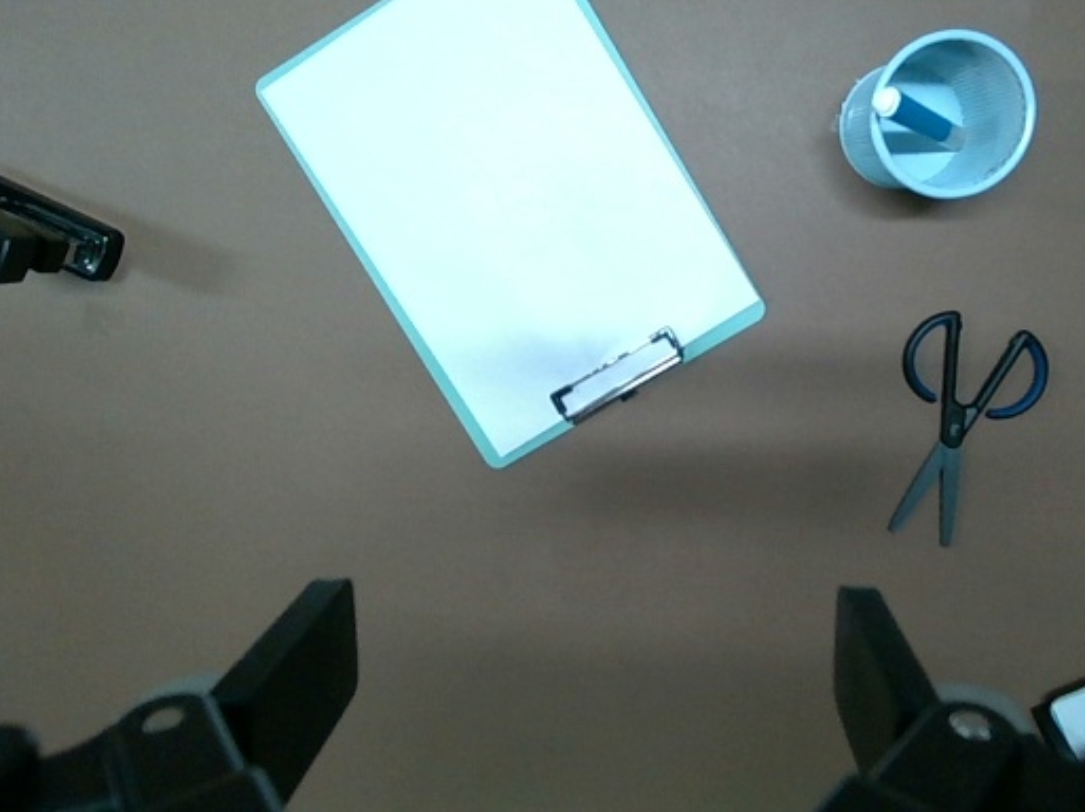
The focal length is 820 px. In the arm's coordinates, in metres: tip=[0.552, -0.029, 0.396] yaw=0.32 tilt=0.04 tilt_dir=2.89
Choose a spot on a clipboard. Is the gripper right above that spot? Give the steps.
Clipboard: at (474, 134)
Where the gripper would land: (655, 342)
Gap right in the image ≈ -0.119 m
Gap up in the image ≈ 0.141 m
Image right, in the arm's axes = (cos(yaw), sin(yaw)) = (cos(0.32), sin(0.32)) = (0.949, 0.315)
Image up, in the arm's axes = (-sin(yaw), cos(yaw)) = (-0.315, 0.949)
Move = gap right × image right + gap up × image up = -0.119 × (0.949, 0.315) + 0.141 × (-0.315, 0.949) = (-0.157, 0.096) m
Target = tip + move = (0.552, -0.029) + (-0.157, 0.096) = (0.395, 0.067) m
Length of the move = √((-0.157)² + 0.096²) = 0.184 m
Lined up (within 0.02 m)? 0.184 ≥ 0.02, so no
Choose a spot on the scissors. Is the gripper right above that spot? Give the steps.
Scissors: at (959, 415)
Where the gripper would land: (655, 342)
Gap right in the image ≈ 0.205 m
Gap up in the image ≈ -0.051 m
Image right, in the arm's axes = (cos(yaw), sin(yaw)) = (cos(0.32), sin(0.32)) = (0.949, 0.315)
Image up, in the arm's axes = (-sin(yaw), cos(yaw)) = (-0.315, 0.949)
Move = gap right × image right + gap up × image up = 0.205 × (0.949, 0.315) + (-0.051) × (-0.315, 0.949) = (0.211, 0.016) m
Target = tip + move = (0.552, -0.029) + (0.211, 0.016) = (0.763, -0.013) m
Length of the move = √(0.211² + 0.016²) = 0.212 m
Lined up (within 0.02 m)? 0.212 ≥ 0.02, so no
